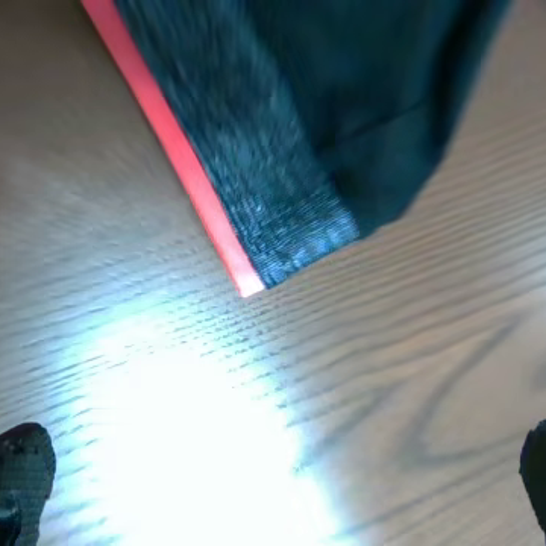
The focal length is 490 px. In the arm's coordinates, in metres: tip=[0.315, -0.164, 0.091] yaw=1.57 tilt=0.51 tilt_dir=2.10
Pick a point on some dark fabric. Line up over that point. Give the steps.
Dark fabric: at (314, 85)
Where the gripper would land: (171, 312)
Offset right in the picture ≈ 0.057 m
Offset up in the picture ≈ 0.085 m
Picture right, in the arm's axes = (cos(yaw), sin(yaw)) = (cos(1.57), sin(1.57)) = (0.001, 1.000)
Picture up, in the arm's axes = (-sin(yaw), cos(yaw)) = (-1.000, 0.001)
Move = offset right · picture right + offset up · picture up = 0.057 · (0.001, 1.000) + 0.085 · (-1.000, 0.001) = (-0.085, 0.057) m
New position = tip + move = (0.315, -0.164) + (-0.085, 0.057) = (0.230, -0.107) m
Distance to move = √((-0.085)² + 0.057²) = 0.102 m
Lined up already (within 0.02 m)? 0.102 ≥ 0.02, so no
